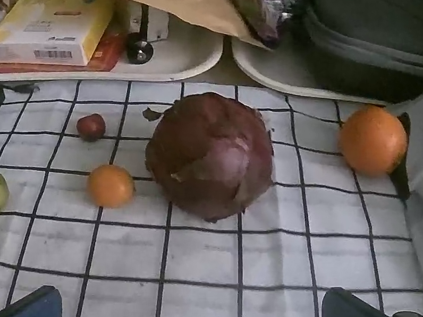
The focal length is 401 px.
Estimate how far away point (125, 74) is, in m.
0.323
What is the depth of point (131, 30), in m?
0.372
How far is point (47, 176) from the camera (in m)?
0.278
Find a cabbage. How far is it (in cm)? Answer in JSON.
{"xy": [209, 156], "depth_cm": 21.2}
